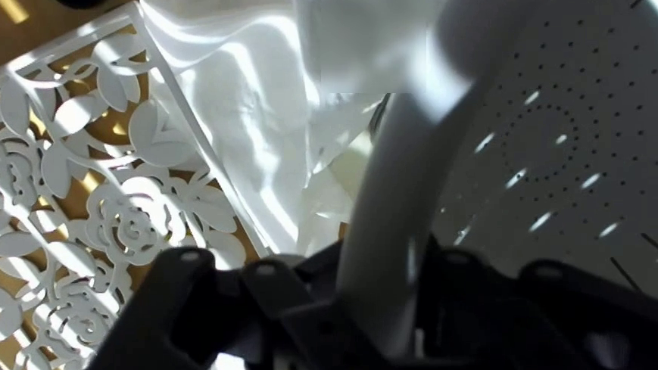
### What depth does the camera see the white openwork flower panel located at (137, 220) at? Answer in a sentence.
I'd say 27.3 cm.

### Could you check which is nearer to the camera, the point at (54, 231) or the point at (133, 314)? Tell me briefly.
The point at (133, 314), I think.

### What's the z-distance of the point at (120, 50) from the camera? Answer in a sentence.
It's about 24.3 cm away.

